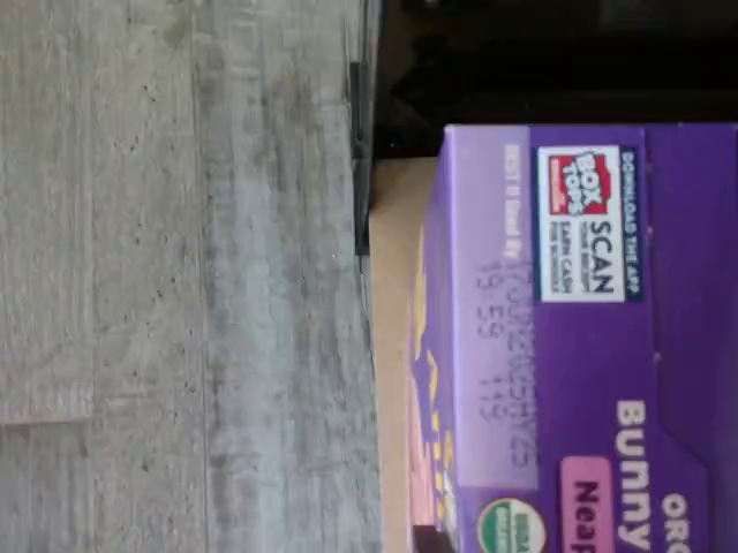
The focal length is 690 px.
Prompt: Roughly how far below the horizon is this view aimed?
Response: 82 deg

